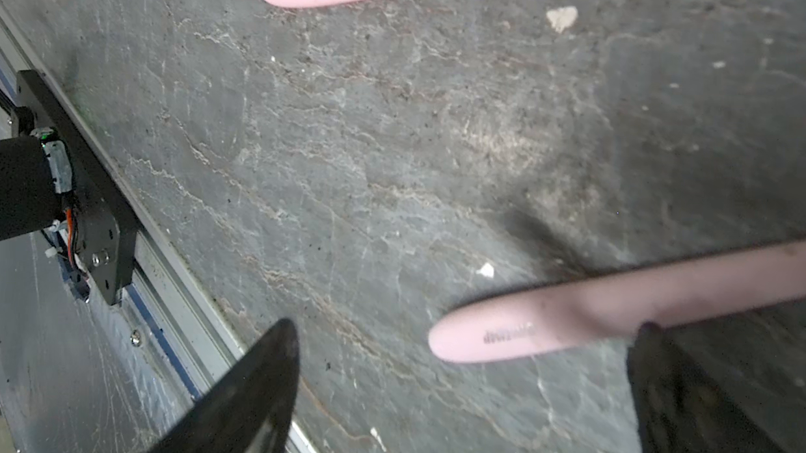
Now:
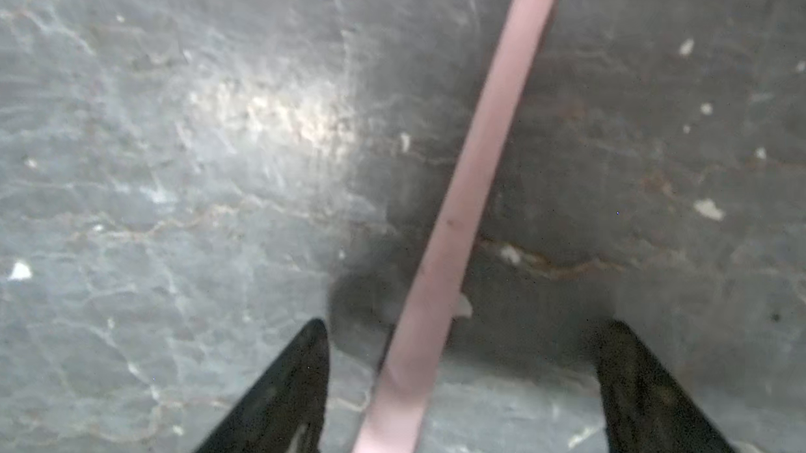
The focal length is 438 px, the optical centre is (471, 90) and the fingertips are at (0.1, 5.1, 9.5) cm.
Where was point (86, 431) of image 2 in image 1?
[483, 414]
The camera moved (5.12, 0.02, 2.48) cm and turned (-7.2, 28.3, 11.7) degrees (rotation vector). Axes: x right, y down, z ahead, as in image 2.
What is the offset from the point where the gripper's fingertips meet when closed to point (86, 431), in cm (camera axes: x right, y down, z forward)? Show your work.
In image 1: (483, 414)
Lens distortion: small
Corrected for the turn = (483, 414) rotated by (7.2, -28.3, -11.7) degrees = (325, 368)
Disparity in x = 325 − 86 = 239 px
Pixels from centre = 325 − 471 = -146 px
Depth = (focal length × move right − pixels from centre × move ahead) ÷ disparity = (438 × 5.12 − (-146) × 2.48) ÷ 239 = (2242.56 − (-362.08)) ÷ 239 = 2604.64 ÷ 239 = 10.9 cm
Right of the camera ≈ -9.6 cm
Down from the camera ≈ 8.0 cm
From the fingertips = (right, down, depth) − fingertips = (-9.6, 8.0, 10.9) − (0.1, 5.1, 9.5) = (-9.7, 2.9, 1.4) cm
Between the fingers? no
